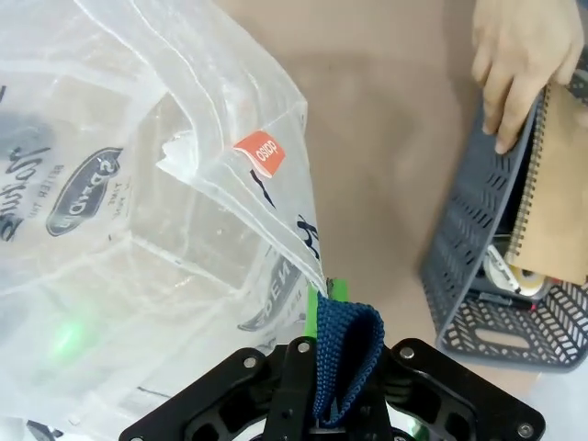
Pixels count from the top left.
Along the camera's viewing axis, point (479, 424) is 6.6 cm out.
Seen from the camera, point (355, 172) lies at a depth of 34.4 cm.
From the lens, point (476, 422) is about 6.7 cm away.
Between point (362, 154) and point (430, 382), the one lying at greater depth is point (362, 154).
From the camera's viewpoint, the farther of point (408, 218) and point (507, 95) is point (408, 218).
